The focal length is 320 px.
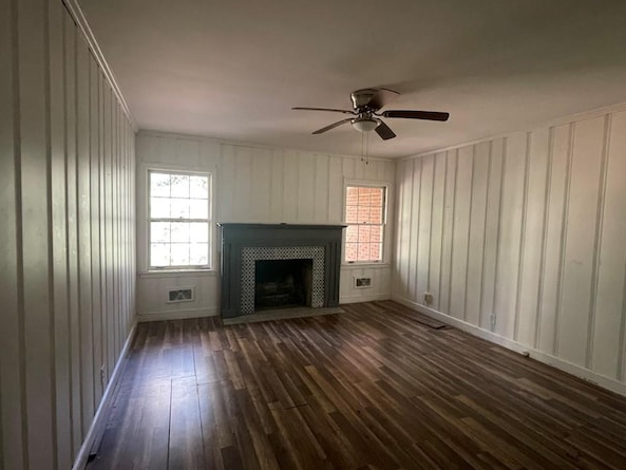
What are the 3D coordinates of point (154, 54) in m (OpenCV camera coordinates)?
(-1.06, -1.21, 2.15)

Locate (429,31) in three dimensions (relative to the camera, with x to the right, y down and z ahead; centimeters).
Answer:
(66, -115, 179)

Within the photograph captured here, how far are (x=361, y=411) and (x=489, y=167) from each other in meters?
3.33

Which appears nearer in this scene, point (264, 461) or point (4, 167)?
point (4, 167)

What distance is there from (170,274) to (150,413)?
2330mm

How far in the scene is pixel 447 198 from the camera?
469 cm

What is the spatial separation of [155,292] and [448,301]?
4163mm

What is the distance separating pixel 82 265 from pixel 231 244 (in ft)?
8.92

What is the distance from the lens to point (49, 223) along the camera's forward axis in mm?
1357

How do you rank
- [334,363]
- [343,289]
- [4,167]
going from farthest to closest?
[343,289] → [334,363] → [4,167]

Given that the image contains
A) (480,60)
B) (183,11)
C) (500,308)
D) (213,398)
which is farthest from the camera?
(500,308)

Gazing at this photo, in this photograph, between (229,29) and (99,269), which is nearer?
(229,29)

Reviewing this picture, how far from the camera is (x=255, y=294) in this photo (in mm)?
5121

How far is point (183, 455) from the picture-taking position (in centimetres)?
195

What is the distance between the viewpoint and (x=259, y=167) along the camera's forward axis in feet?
16.0

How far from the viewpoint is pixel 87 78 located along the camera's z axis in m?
1.93

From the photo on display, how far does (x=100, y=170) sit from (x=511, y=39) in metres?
2.75

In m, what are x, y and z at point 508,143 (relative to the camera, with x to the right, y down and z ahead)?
(2.35, -1.10, 3.80)

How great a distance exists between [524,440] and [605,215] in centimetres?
217

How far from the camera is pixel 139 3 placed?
165 cm

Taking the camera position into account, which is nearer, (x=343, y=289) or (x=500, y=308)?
(x=500, y=308)

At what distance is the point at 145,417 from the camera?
231 cm

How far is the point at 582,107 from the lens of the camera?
2903 millimetres
